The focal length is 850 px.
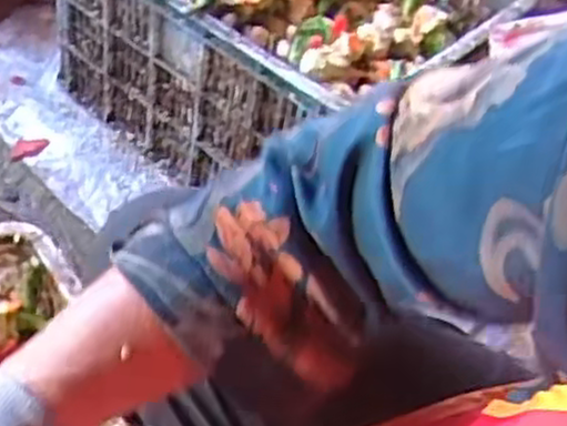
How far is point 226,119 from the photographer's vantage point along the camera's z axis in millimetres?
1017

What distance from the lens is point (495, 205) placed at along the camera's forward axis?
31.8 cm

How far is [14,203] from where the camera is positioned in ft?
3.557

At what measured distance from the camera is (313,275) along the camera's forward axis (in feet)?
1.299

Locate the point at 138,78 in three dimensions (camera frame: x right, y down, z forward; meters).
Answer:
(-0.191, -0.177, 1.105)

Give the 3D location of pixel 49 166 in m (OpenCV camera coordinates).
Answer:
(-0.316, -0.062, 1.121)

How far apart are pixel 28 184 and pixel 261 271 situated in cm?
78.6

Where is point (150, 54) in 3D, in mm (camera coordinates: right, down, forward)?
(-173, -204, 1094)

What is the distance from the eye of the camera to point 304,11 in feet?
3.414

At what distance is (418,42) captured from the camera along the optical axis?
1.021 m

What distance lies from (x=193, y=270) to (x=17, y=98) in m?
0.906

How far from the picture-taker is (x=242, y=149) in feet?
3.359

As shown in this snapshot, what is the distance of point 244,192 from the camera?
39.6 cm

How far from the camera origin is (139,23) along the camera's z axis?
3.477 feet

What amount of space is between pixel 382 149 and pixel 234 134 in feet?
2.190
